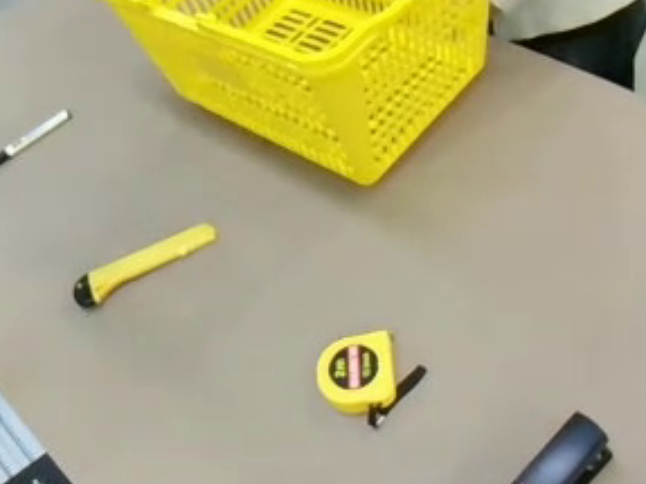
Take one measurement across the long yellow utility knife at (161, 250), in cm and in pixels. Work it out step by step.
Physical size ≈ 14.2 cm
Edges: (75, 298), (209, 225)
Apparent size = sqrt((209 - 75)^2 + (298 - 225)^2) = 153 px
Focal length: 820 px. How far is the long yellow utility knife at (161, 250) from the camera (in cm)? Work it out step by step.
Depth = focal length * physical size / apparent size = 820 * 14.2 / 153 = 76.1 cm
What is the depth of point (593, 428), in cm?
49.3
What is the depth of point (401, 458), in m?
0.58
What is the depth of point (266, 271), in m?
0.71
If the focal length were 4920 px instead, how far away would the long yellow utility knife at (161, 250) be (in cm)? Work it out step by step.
Depth = focal length * physical size / apparent size = 4920 * 14.2 / 153 = 456.6 cm
